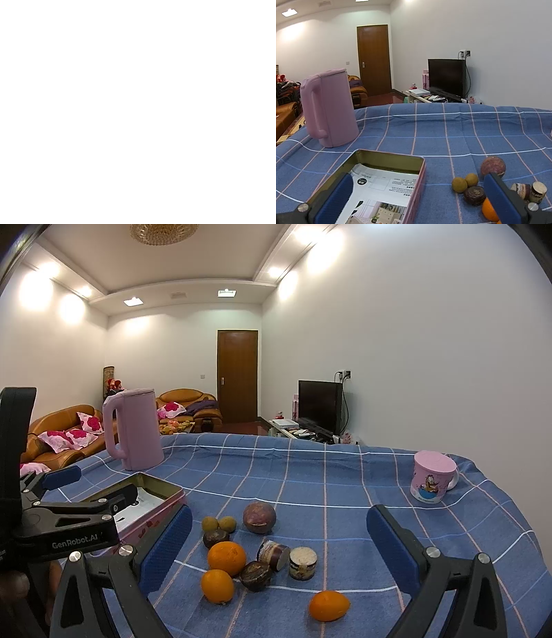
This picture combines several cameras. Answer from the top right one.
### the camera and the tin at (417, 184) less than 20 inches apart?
Yes.

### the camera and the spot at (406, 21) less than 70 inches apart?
No.

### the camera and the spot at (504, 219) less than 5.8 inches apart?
Yes.

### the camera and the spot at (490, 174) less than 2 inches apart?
No.

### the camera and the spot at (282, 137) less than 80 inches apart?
Yes.

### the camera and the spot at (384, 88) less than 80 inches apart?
No.

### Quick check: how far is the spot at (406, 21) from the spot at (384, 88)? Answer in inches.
82.6 inches.

